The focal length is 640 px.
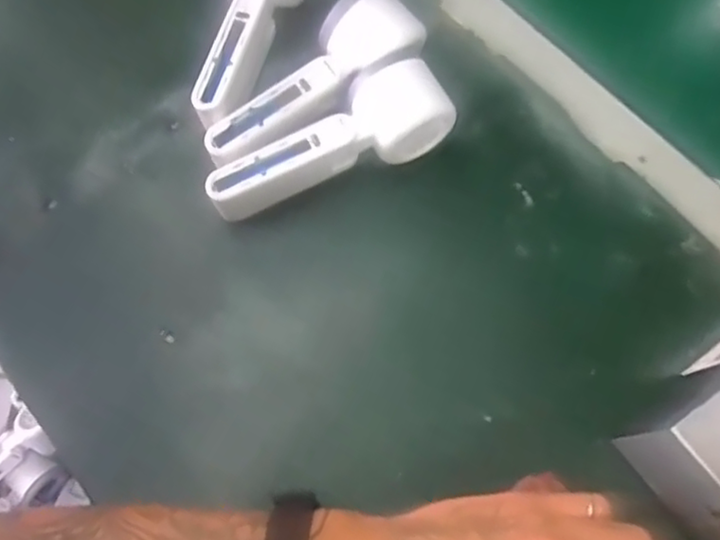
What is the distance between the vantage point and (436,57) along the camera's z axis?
0.460 m

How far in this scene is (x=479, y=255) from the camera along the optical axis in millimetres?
437

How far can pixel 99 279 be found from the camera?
16.56 inches

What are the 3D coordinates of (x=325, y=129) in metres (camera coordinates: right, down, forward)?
(-0.022, -0.089, 0.404)

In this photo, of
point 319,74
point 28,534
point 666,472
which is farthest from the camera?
point 319,74

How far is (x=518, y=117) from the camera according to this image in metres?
0.449

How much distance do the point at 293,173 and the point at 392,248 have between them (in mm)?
85

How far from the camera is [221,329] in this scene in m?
0.424

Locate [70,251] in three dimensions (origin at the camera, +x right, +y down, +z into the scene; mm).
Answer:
(-195, -13, 420)

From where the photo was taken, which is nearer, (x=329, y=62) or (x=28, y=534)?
(x=28, y=534)

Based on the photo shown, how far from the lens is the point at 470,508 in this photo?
319 millimetres

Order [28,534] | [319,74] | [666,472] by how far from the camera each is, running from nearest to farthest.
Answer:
[28,534]
[666,472]
[319,74]

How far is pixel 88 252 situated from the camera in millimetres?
423

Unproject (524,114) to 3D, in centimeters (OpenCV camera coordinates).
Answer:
(11.3, -10.8, 45.0)

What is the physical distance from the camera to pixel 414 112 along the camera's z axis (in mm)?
403

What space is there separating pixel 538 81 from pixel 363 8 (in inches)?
5.54

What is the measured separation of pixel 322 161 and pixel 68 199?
17.8cm

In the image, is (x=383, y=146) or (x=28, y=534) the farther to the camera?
(x=383, y=146)

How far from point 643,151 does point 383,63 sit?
0.635 feet

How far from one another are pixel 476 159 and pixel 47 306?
300mm

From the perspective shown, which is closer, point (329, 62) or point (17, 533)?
point (17, 533)

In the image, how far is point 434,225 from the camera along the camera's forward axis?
1.436 feet

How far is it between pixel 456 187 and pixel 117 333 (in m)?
0.246
